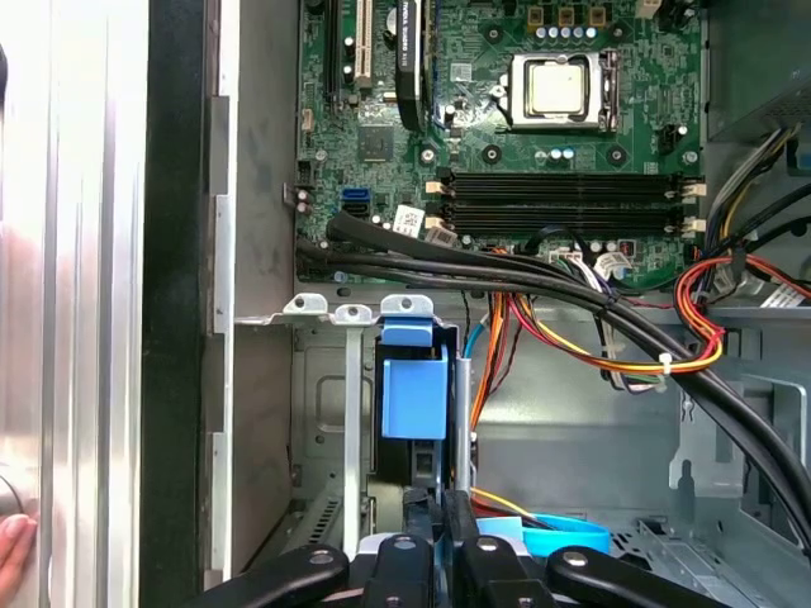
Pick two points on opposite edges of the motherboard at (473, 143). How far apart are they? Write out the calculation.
Real size ≈ 24.5 cm
Endpoints: (298, 143), (700, 143)
Size in the image = 700 - 298 = 402 px
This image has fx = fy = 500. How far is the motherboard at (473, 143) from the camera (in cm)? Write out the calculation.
Distance from the camera = focal length × real size / size in the image = 500 × 24.5 / 402 = 30.5 cm
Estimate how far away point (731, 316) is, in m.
0.259
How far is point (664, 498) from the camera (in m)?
0.316
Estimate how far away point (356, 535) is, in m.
0.172
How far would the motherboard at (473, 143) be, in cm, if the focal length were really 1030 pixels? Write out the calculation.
Distance from the camera = focal length × real size / size in the image = 1030 × 24.5 / 402 = 62.8 cm
